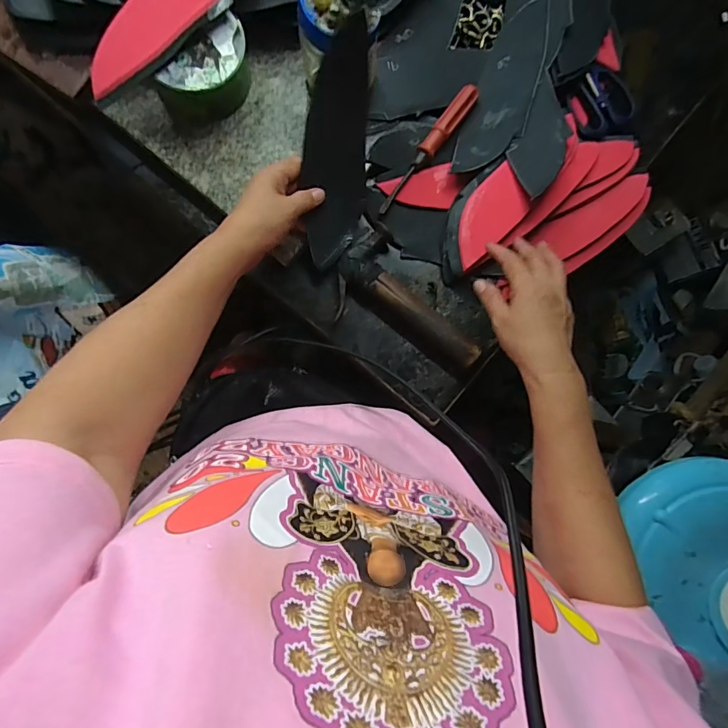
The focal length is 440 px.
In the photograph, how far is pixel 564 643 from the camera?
0.218 meters

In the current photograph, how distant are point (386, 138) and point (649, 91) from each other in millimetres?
337

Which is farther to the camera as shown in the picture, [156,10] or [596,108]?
[596,108]

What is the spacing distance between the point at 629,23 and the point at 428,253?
1.319 feet

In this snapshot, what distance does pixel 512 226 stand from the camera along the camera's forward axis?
1.561 feet

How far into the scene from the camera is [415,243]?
1.658ft

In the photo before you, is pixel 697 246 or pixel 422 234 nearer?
pixel 422 234

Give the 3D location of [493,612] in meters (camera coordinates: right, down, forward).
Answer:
(0.063, 0.121, 0.215)

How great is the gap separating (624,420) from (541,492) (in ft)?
2.274

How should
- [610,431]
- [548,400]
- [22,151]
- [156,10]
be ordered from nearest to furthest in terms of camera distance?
[548,400] → [156,10] → [610,431] → [22,151]

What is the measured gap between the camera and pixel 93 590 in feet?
0.579

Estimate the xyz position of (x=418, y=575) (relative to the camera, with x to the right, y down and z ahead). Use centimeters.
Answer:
(2.8, 11.0, 23.0)

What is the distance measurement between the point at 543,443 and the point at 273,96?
45.6cm

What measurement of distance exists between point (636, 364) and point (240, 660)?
1.237 m

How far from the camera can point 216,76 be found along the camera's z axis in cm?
43.1

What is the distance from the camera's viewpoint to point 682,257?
1189 millimetres

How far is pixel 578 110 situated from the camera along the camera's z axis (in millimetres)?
525

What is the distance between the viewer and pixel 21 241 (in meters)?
0.681

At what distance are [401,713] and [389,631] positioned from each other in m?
0.034

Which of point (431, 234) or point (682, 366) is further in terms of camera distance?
point (682, 366)

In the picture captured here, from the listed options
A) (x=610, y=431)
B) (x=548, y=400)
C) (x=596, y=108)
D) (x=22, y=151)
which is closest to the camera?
(x=548, y=400)

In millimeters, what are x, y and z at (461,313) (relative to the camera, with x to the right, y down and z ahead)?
(111, -58, 505)

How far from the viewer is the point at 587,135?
1.710ft
